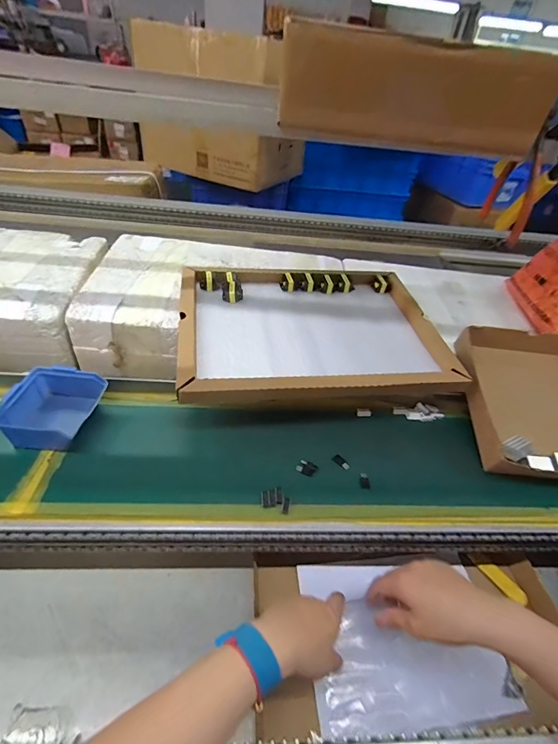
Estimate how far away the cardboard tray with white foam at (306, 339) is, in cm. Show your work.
Edges: (176, 374), (471, 376)
Real size ≈ 44.5 cm
Size in pixels = √((471 − 176)² + (376 − 374)²) = 295 px
Focal length ≈ 360 px
Distance from the camera = focal length × real size / size in pixels = 360 × 44.5 / 295 = 54.3 cm
